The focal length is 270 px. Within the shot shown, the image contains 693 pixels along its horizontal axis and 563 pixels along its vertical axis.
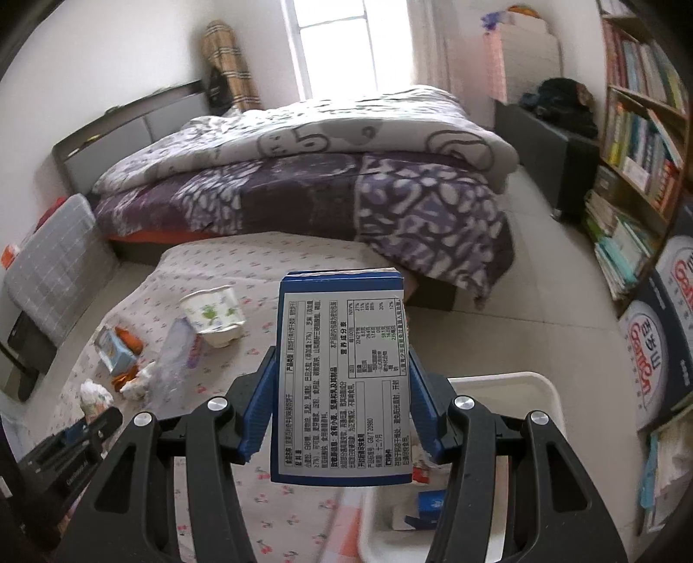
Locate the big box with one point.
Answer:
[662, 341]

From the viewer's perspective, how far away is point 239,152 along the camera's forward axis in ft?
2.158

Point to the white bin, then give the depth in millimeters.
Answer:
(541, 389), 239 millimeters

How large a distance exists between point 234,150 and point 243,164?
0.065 meters

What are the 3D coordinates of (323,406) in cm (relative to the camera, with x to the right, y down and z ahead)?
(-0.7, 4.7, 9.7)

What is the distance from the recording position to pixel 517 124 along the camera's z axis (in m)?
1.137

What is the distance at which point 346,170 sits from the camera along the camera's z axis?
1.648 ft

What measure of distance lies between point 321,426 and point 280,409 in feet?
0.058

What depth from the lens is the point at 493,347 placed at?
56.0 cm

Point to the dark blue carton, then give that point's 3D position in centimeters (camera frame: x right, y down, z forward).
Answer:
(340, 376), at (0.0, 3.6, 10.2)

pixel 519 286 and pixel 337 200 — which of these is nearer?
pixel 337 200

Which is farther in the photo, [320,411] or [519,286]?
[519,286]

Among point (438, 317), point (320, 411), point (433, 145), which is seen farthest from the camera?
point (438, 317)

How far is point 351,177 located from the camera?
0.475 m

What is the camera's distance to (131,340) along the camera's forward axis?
35.7 cm

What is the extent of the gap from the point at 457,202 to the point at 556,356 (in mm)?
477

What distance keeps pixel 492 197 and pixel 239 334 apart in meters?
0.496

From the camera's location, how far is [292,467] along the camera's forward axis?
0.086m

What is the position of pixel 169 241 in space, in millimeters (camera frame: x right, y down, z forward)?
(-585, -153, 765)

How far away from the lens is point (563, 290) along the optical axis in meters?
0.623
